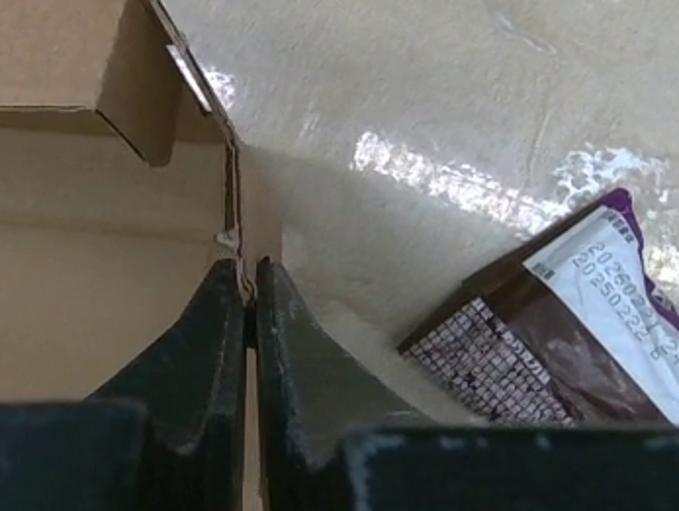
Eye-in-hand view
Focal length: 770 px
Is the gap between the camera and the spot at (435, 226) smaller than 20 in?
yep

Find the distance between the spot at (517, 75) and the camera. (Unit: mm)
approximately 190 mm

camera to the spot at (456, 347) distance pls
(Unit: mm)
approximately 175 mm

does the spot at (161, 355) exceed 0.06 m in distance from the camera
yep

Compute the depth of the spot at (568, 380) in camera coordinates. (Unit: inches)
approximately 6.6 in

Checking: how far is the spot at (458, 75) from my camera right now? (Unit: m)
approximately 0.191 m

